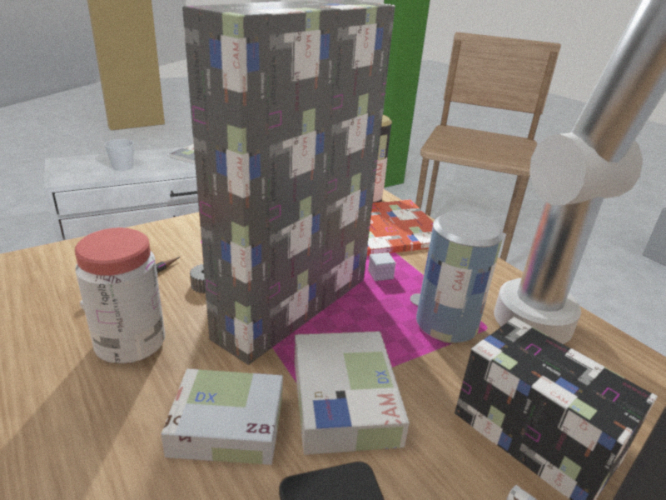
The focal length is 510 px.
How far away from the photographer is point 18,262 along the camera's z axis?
0.596 m

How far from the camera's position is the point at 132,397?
0.433 metres

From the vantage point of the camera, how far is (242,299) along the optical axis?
438 millimetres

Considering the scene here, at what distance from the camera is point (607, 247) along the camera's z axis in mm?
2357

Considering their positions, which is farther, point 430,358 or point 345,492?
point 430,358

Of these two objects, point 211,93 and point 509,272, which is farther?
point 509,272

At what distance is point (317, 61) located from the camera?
39.8 cm

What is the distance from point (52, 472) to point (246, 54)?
328mm

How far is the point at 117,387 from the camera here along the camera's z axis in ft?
1.447

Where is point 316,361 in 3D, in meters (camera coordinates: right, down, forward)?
(-0.014, 0.097, 0.441)

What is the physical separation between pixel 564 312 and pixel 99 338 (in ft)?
1.477

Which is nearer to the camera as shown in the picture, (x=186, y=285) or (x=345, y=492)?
(x=345, y=492)

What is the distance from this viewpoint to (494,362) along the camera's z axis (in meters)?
0.389

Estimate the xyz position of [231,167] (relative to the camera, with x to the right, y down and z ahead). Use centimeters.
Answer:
(-7.6, -6.2, 38.0)

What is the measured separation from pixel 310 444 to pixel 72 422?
7.64 inches

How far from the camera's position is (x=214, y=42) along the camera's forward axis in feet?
1.123

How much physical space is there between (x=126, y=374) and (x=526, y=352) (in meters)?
0.345
